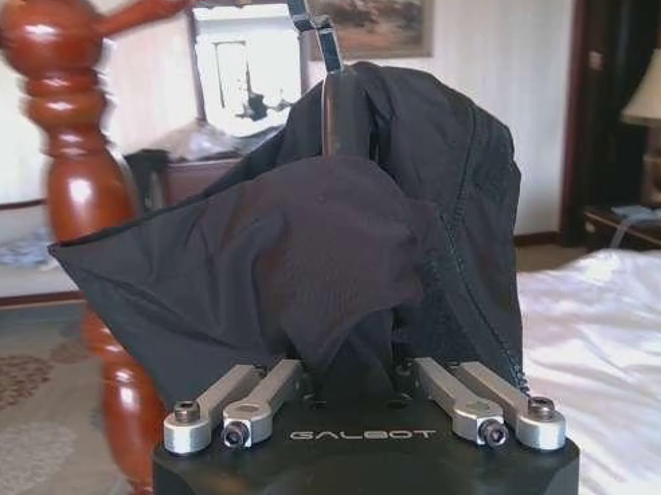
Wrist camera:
Q1. depth from camera for the surface at (31, 423)
Give it in cm.
A1. 217

Q2. In this image, which is closer: the surface at (27, 266) or the surface at (165, 112)?
A2. surface at (27, 266)

Q3. Out of the surface at (145, 171) and the surface at (656, 315), which one is the farther away?
A3. surface at (145, 171)

Q4. Going by depth from the camera, is the surface at (214, 48) the nearer one relative to the surface at (548, 281)? Yes or no?
A4. No

Q5. Estimate the distance that separates the surface at (165, 112) and the surface at (31, 423). Give it in cm.
A5. 198

Q6. I need the actual distance from the surface at (656, 315) to the surface at (27, 266), not the on-screen one. Give it in cm.
A6. 291

